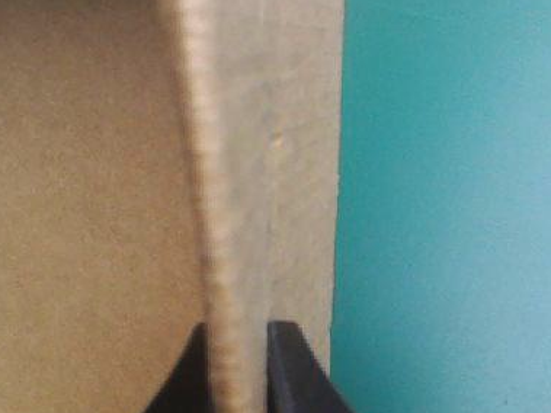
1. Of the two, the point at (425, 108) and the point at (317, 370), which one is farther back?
The point at (425, 108).
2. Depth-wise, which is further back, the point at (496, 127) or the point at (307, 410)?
The point at (496, 127).
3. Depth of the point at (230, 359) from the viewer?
About 92 millimetres.
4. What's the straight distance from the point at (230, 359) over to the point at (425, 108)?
About 351 millimetres.
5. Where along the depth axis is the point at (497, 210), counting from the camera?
About 386 millimetres.
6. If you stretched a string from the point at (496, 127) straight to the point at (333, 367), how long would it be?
About 160 millimetres.
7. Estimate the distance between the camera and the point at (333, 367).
About 373 millimetres.
